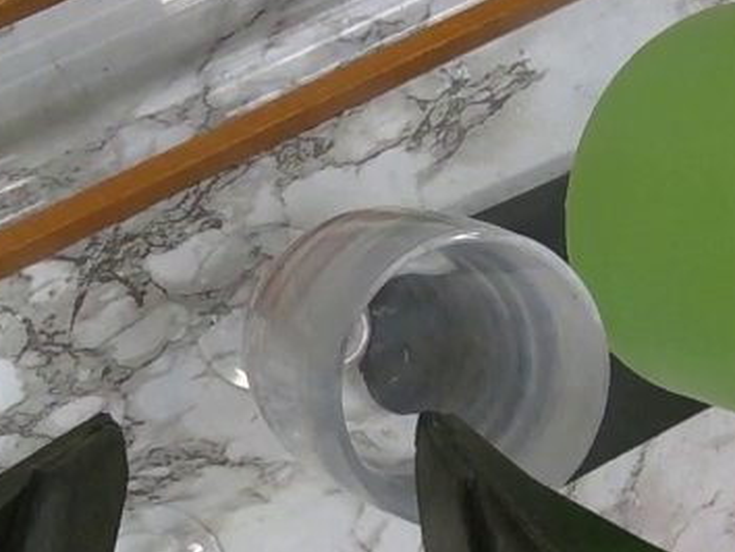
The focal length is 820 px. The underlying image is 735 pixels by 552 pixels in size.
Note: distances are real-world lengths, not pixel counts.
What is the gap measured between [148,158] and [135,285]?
0.048 meters

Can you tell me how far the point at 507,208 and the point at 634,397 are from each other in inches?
3.99

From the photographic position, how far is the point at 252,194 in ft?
1.047

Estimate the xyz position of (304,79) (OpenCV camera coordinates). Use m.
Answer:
(-0.025, -0.077, 0.324)

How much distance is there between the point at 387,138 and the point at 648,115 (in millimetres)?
191

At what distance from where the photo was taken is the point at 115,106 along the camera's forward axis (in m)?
0.301

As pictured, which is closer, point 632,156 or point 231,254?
point 632,156

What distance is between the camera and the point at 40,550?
3.72 inches

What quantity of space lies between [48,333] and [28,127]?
7.6cm

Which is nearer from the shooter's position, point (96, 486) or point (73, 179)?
point (96, 486)

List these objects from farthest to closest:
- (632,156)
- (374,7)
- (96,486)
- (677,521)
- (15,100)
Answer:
(677,521) > (374,7) > (15,100) > (632,156) > (96,486)

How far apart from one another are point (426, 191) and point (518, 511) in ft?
0.837

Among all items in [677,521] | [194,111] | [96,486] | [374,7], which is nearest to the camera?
[96,486]

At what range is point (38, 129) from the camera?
0.960 ft

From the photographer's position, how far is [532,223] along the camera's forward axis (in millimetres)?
342

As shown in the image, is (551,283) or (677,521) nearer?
(551,283)

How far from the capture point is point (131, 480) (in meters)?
0.307

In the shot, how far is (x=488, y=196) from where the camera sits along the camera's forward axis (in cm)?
35.2

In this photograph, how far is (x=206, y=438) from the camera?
0.316m

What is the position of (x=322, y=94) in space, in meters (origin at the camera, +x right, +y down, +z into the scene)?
(-0.017, -0.066, 0.301)

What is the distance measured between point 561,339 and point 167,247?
0.606 ft

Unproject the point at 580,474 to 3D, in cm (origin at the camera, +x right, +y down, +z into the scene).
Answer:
(9.4, 8.8, 36.2)

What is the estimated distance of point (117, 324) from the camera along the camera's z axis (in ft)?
0.997
